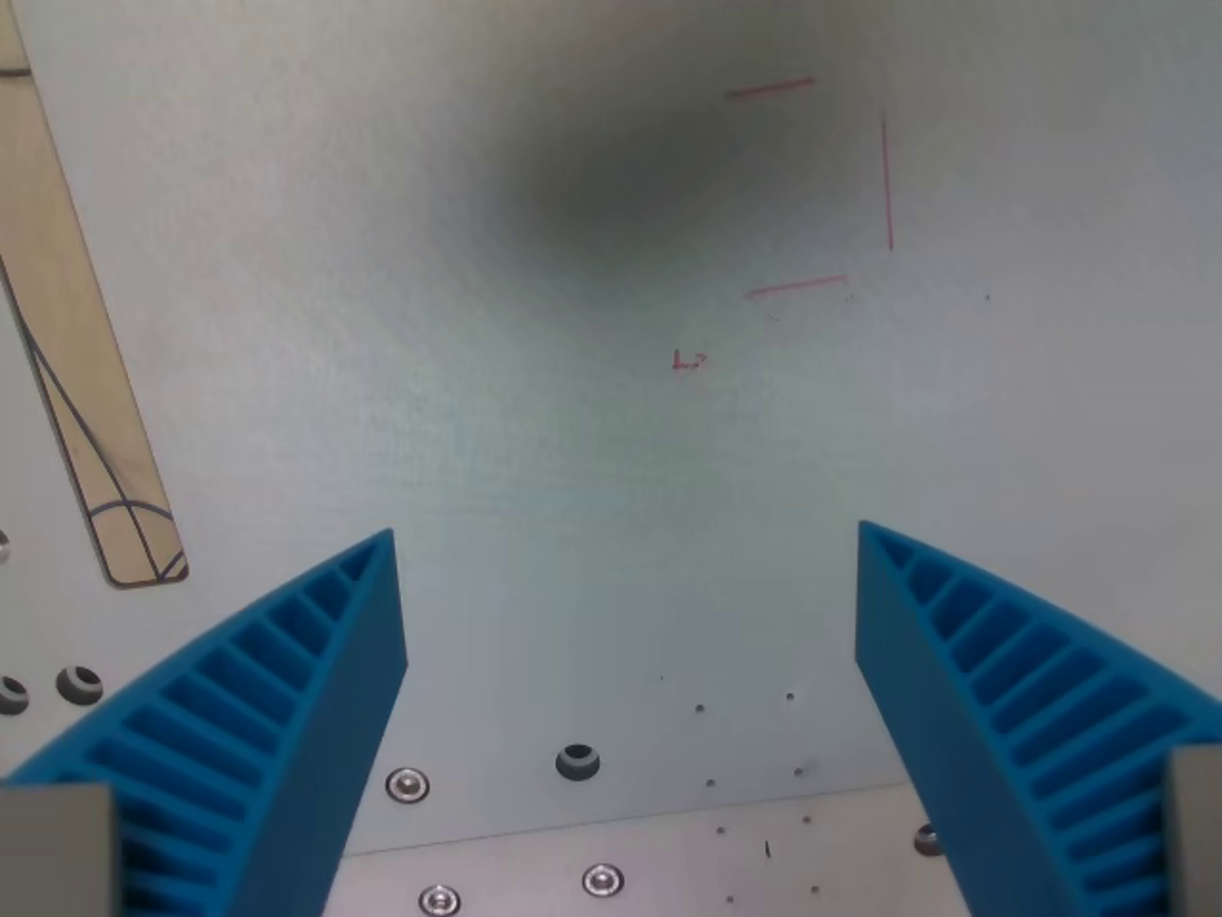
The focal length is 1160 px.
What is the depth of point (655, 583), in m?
0.37
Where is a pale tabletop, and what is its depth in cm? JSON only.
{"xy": [573, 478], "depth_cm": 35.5}
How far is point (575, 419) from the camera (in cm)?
34.7
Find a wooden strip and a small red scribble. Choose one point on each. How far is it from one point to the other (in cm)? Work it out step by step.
Wooden strip: pixel (88, 363), depth ~ 33.7 cm
Small red scribble: pixel (690, 358), depth ~ 34.0 cm
Difference in the image plane ~ 17.4 cm
Depth difference = 34.0 - 33.7 = 0.3 cm
Straight-line distance = sqrt(difference in the image plane**2 + depth difference**2) = sqrt(17.4**2 + 0.3**2) = 17.4 cm
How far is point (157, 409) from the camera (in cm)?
34.3
